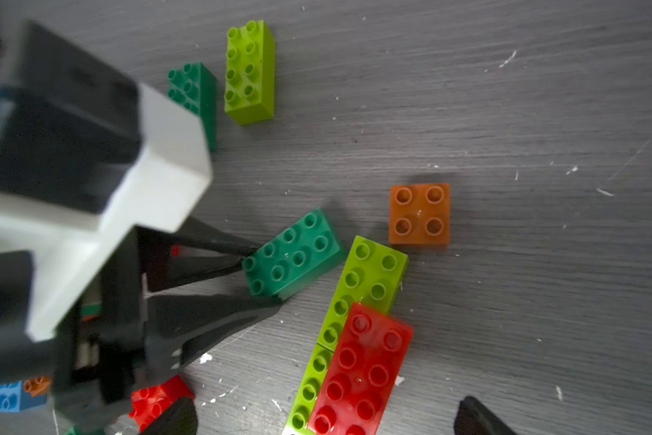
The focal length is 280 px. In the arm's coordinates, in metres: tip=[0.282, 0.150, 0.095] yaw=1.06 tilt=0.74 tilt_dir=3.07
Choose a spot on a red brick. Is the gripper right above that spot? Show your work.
Red brick: pixel (361, 378)
Going straight down, the gripper lands at: (363, 381)
Error right in the picture ≈ -0.001 m
Error up in the picture ≈ 0.000 m
Picture right, in the arm's axes = (cos(yaw), sin(yaw)) = (cos(1.06), sin(1.06)) = (0.489, 0.872)
Picture up, in the arm's axes = (-sin(yaw), cos(yaw)) = (-0.872, 0.489)
Move = error right × picture right + error up × picture up = -0.001 × (0.489, 0.872) + 0.000 × (-0.872, 0.489) = (0.000, -0.001) m
New position = tip + move = (0.282, 0.150) + (0.000, -0.001) = (0.282, 0.149) m
Distance to move = √(0.000² + (-0.001)²) = 0.001 m
Lined up (within 0.02 m)? 0.001 < 0.02, so yes
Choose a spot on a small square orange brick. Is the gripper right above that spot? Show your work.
Small square orange brick: pixel (419, 214)
Going straight down, the gripper lands at: (363, 381)
Error right in the picture ≈ 0.027 m
Error up in the picture ≈ 0.078 m
Picture right, in the arm's axes = (cos(yaw), sin(yaw)) = (cos(1.06), sin(1.06)) = (0.489, 0.872)
Picture up, in the arm's axes = (-sin(yaw), cos(yaw)) = (-0.872, 0.489)
Move = error right × picture right + error up × picture up = 0.027 × (0.489, 0.872) + 0.078 × (-0.872, 0.489) = (-0.055, 0.062) m
New position = tip + move = (0.282, 0.150) + (-0.055, 0.062) = (0.227, 0.212) m
Distance to move = √((-0.055)² + 0.062²) = 0.083 m
Lined up (within 0.02 m)? 0.083 ≥ 0.02, so no
